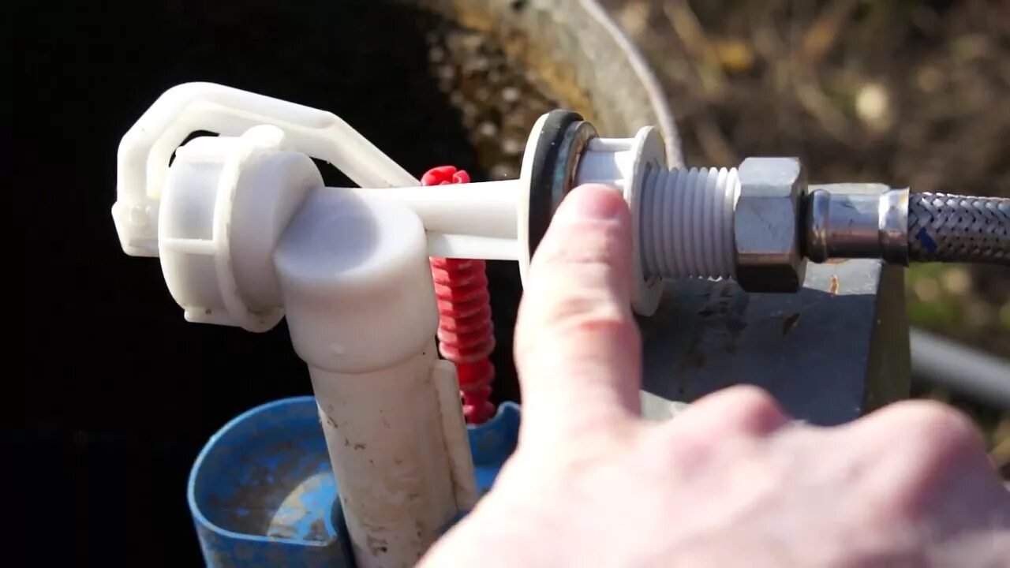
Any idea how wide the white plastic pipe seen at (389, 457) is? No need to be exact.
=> 1 inch
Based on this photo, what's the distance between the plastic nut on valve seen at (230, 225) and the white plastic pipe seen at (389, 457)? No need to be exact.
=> 2 inches
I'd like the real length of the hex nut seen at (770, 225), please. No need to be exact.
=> 1 inch
